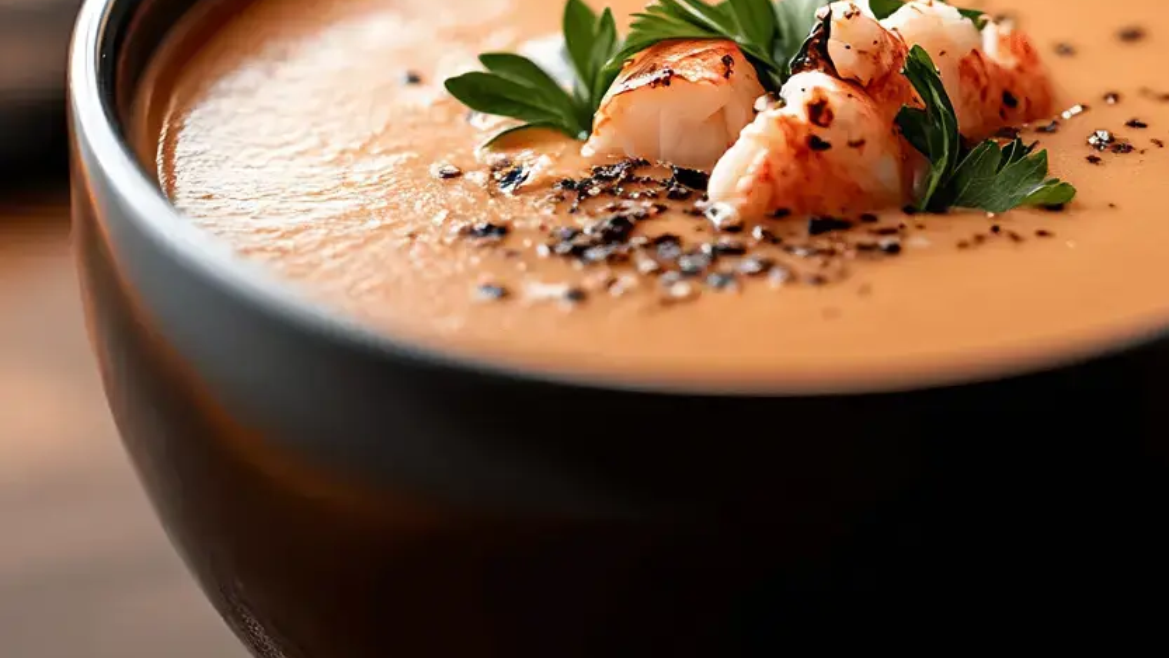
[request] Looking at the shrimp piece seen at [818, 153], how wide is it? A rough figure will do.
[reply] Measured across, the shrimp piece seen at [818, 153] comes to 19 mm.
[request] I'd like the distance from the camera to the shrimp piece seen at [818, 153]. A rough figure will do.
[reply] The shrimp piece seen at [818, 153] has a depth from the camera of 345 mm.
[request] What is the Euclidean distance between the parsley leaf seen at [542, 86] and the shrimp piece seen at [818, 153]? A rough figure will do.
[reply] The straight-line distance between the parsley leaf seen at [542, 86] and the shrimp piece seen at [818, 153] is 38 mm.
